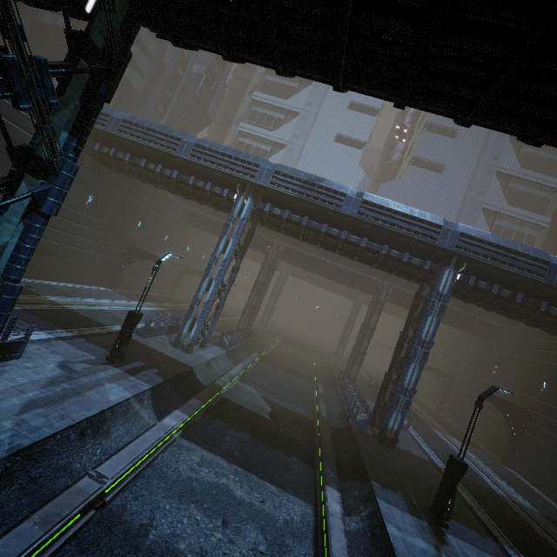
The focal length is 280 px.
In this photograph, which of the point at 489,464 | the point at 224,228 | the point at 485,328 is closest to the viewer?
the point at 224,228

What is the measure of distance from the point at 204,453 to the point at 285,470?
3591mm

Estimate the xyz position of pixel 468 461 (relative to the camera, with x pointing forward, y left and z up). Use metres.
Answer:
(19.75, -13.49, -12.99)

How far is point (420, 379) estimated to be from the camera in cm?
4366

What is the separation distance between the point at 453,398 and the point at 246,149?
47036 millimetres

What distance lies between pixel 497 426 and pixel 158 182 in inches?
1414

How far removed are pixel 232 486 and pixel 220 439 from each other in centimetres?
265

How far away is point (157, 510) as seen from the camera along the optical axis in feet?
25.3

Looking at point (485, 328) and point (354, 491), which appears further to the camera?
point (485, 328)

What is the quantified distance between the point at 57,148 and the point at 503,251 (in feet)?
67.2

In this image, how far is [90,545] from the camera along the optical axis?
625cm

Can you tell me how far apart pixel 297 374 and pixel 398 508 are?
1905 centimetres

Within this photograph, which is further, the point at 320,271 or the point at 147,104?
the point at 147,104

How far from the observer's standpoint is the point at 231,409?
15508mm

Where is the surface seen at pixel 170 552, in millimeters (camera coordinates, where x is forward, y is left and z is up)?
(6785, 2640, -6669)

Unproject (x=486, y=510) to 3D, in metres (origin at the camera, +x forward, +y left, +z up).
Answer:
(13.30, -9.92, -11.08)

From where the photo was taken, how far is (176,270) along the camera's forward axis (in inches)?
1555

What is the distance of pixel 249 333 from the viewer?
99.1ft

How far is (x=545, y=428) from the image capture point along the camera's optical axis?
21.3m

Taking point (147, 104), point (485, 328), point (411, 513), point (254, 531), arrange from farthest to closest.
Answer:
point (147, 104) → point (485, 328) → point (411, 513) → point (254, 531)

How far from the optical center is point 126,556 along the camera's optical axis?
20.7 ft

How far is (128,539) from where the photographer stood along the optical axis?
22.0 feet

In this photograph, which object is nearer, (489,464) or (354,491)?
(354,491)
